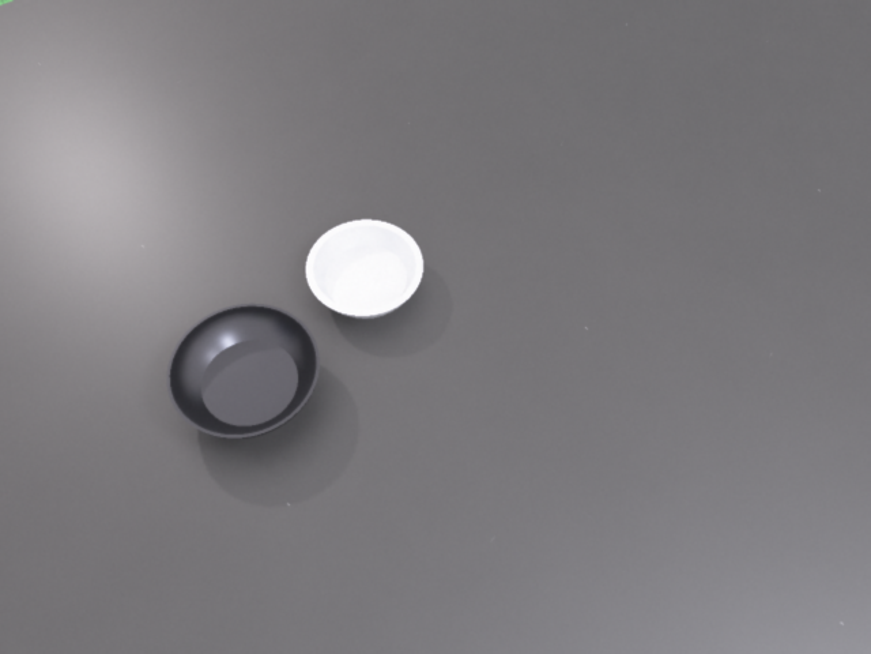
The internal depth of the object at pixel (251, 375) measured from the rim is 1.7 centimeters.
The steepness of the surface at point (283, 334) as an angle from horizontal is 46 degrees.
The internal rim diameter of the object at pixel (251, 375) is 7.9 centimeters.
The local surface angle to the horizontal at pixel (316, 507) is 0 degrees.
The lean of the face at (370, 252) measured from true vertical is 89 degrees.
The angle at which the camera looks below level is 59 degrees.
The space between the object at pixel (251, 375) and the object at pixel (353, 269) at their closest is 2.0 centimeters.
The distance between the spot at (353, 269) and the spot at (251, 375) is 9.2 centimeters.
